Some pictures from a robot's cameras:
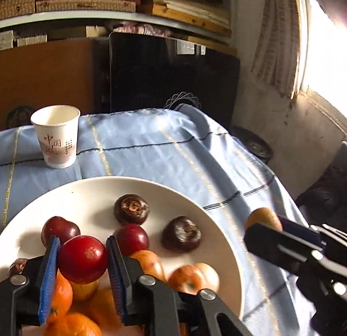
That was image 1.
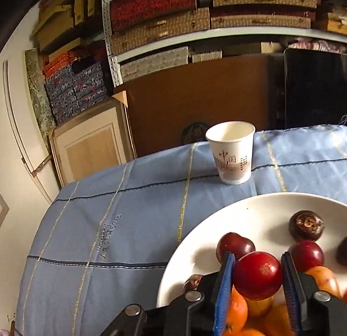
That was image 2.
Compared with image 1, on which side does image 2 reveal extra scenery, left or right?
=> left
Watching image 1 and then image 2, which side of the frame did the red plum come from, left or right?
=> left
